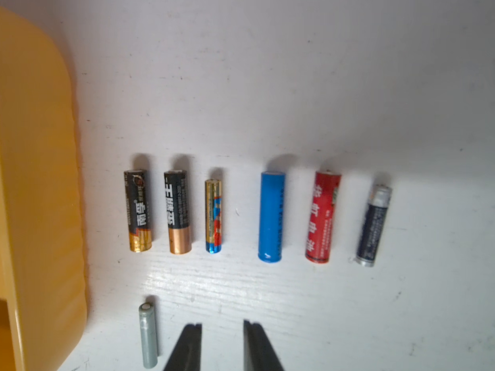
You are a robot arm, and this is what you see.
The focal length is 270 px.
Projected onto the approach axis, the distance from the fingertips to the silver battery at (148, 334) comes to 5.9 cm.
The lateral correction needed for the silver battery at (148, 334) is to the left.
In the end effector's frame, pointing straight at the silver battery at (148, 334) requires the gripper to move down.
